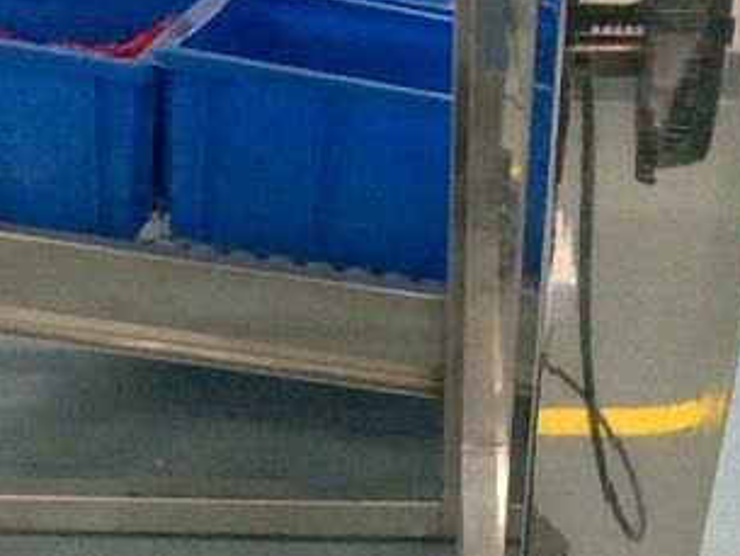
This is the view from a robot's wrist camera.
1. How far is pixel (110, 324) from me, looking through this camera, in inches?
It's roughly 35.4 in from the lens.
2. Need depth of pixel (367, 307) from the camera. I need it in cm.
It's 86.6 cm away.
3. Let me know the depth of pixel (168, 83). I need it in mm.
The camera is 853 mm from pixel (168, 83).
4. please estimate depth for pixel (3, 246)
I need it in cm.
Close to 87.0 cm.
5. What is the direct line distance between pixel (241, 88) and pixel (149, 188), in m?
Close to 0.135 m.
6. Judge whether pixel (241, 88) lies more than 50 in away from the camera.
Nope
